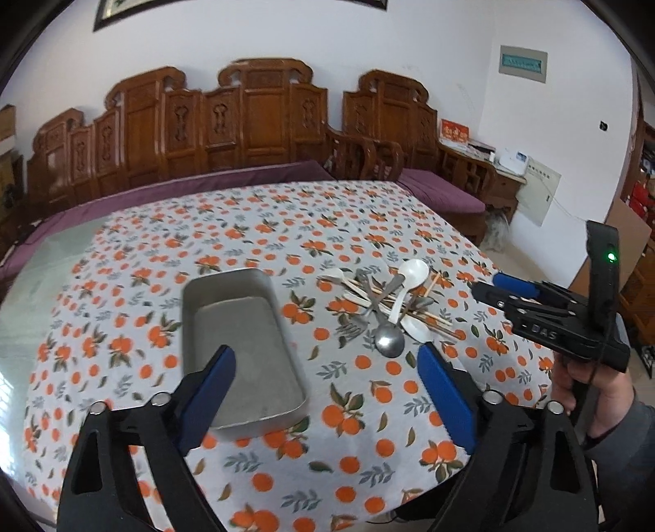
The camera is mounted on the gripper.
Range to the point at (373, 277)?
439 mm
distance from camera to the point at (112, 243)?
449 mm
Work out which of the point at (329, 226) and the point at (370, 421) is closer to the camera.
The point at (370, 421)
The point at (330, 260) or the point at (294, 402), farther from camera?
The point at (330, 260)
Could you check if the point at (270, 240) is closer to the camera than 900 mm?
Yes
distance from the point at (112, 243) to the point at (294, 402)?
573 mm
